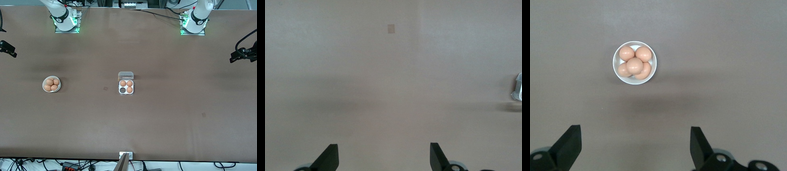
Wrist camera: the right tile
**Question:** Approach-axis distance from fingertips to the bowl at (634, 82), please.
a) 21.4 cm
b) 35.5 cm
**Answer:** b

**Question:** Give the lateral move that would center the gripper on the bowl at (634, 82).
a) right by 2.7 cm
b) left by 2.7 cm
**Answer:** b

